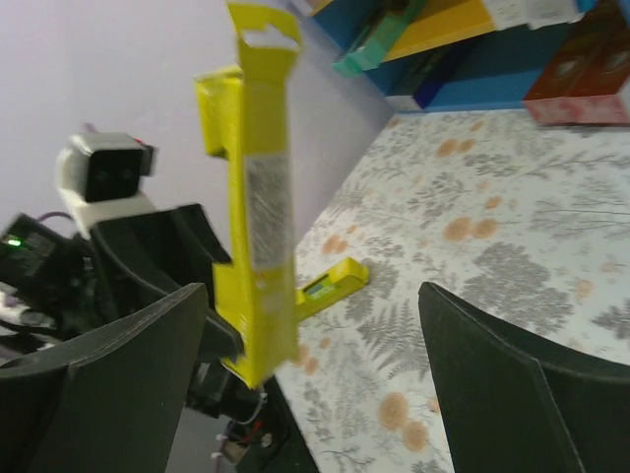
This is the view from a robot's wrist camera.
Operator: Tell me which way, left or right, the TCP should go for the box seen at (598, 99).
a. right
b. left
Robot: a. right
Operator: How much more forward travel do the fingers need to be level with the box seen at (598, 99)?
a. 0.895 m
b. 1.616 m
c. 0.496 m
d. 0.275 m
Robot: d. 0.275 m
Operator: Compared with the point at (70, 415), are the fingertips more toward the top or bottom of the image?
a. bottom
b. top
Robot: b. top
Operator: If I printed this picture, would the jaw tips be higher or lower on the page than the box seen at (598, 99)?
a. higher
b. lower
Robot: b. lower
